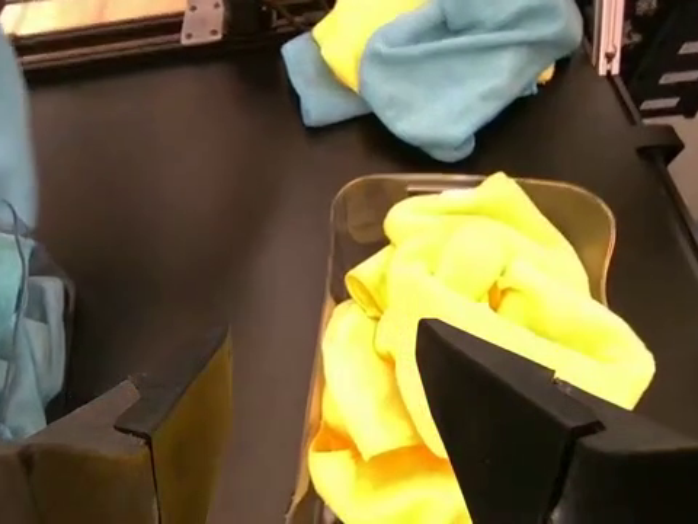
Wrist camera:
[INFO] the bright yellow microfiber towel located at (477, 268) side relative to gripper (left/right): Right
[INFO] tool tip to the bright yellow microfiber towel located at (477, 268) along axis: 144 mm
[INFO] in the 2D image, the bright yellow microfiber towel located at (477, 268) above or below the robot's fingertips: Above
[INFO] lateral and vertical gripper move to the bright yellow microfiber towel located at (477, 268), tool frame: Right 95 mm and down 32 mm
